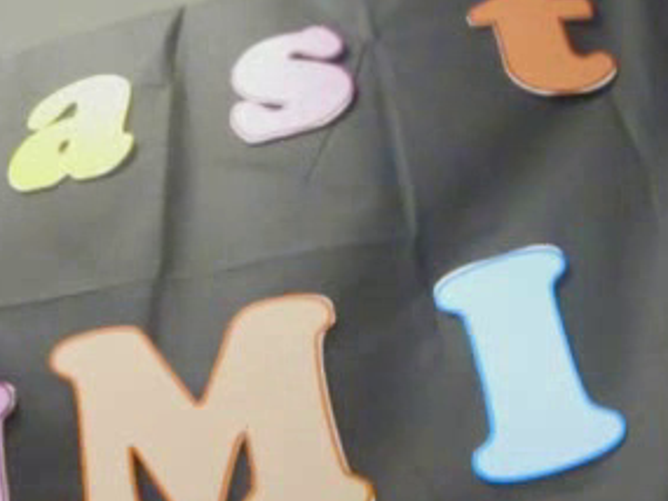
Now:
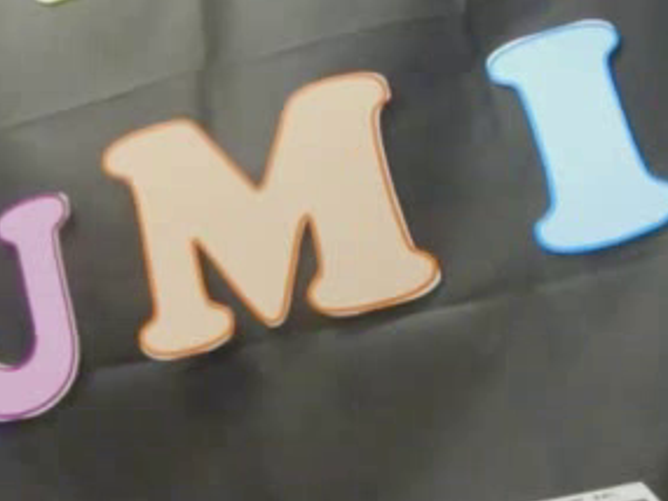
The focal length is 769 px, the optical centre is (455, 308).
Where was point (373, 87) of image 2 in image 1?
[320, 310]
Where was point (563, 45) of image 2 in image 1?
[511, 272]
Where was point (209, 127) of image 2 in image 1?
[156, 337]
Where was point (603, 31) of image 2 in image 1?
[551, 257]
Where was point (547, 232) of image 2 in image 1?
[483, 462]
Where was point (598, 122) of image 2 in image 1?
[542, 351]
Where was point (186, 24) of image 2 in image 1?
[146, 230]
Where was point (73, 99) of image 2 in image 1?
[32, 293]
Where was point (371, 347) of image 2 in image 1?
out of view
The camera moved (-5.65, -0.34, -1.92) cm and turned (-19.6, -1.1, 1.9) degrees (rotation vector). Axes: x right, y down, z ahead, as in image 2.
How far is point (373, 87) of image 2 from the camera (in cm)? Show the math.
Same point in image 1: (320, 310)
Lens distortion: too large to triangulate
Estimated depth ≈ 94.3 cm
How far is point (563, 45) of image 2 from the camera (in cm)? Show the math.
Same point in image 1: (511, 272)
Lens distortion: too large to triangulate
Estimated depth ≈ 91.6 cm
